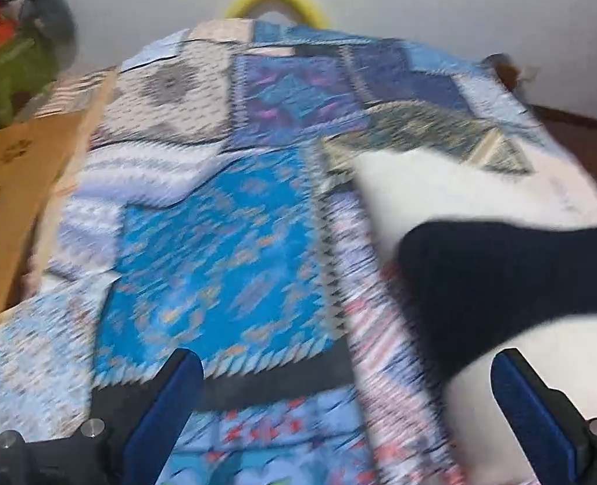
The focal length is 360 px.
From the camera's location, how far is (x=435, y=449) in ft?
0.547

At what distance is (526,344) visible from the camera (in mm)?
143

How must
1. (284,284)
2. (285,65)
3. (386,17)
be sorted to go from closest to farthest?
(284,284)
(285,65)
(386,17)

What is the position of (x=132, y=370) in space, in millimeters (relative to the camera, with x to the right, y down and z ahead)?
(-131, 96, 244)

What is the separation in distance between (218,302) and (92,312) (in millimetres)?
133

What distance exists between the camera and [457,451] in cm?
15.7

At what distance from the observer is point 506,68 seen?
2.595ft

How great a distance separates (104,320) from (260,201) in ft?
0.607

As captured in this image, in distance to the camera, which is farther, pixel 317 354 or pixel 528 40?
pixel 528 40

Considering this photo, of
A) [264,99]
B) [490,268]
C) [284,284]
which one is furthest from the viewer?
[264,99]

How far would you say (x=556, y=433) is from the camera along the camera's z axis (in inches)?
2.28

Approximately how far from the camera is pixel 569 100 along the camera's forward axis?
1.520 meters

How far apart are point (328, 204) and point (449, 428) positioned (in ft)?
0.664

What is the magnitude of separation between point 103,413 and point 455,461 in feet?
0.852

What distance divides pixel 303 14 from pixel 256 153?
1128mm

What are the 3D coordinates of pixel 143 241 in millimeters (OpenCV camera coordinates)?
(-190, -3, 407)

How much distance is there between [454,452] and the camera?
16.0cm

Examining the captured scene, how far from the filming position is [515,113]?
561 mm

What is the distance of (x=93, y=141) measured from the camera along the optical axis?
476 millimetres

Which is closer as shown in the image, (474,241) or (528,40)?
(474,241)

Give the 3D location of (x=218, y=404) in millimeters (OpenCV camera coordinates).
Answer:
(-57, 108, 221)

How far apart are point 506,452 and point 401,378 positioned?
0.273ft

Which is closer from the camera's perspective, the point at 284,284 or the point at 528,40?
the point at 284,284
